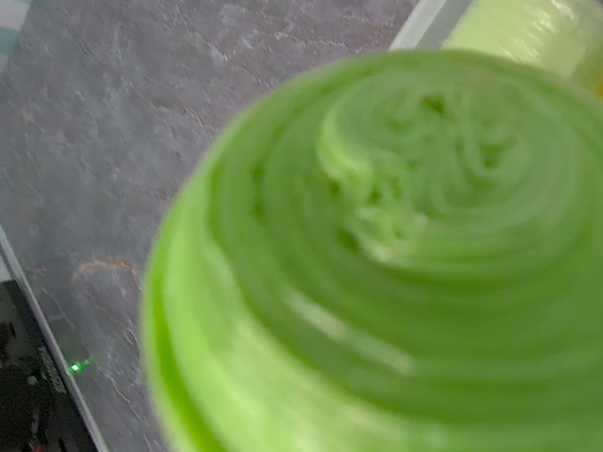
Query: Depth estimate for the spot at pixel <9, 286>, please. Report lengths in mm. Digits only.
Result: 502
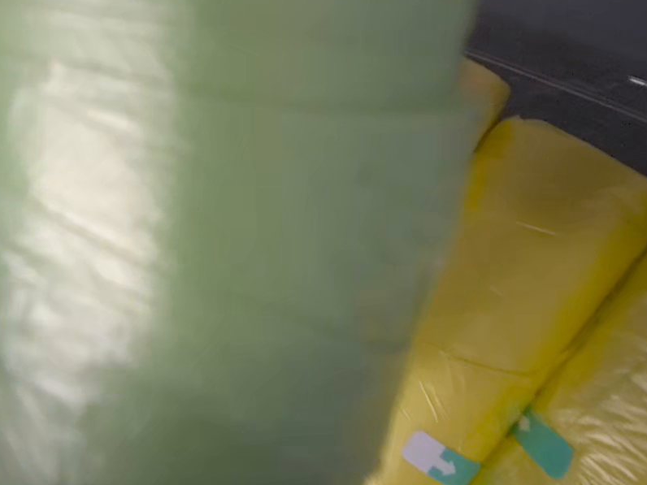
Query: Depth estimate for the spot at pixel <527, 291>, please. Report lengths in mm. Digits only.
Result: 192
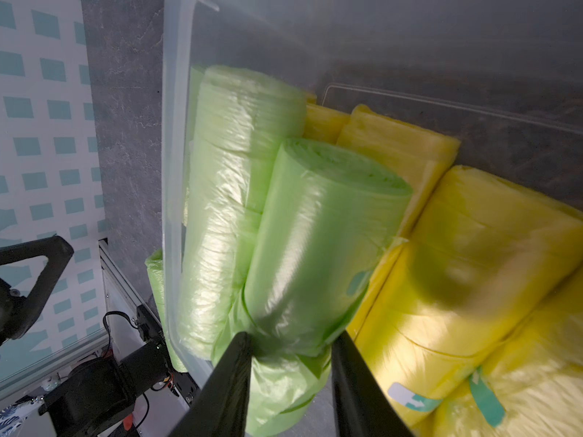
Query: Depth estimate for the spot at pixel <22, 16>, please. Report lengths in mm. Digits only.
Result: 346
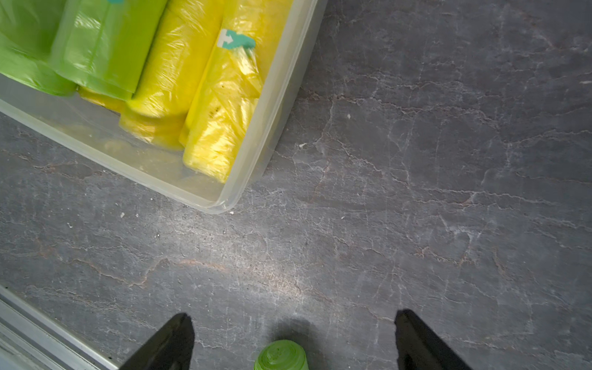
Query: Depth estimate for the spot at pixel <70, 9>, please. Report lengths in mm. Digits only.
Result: 159
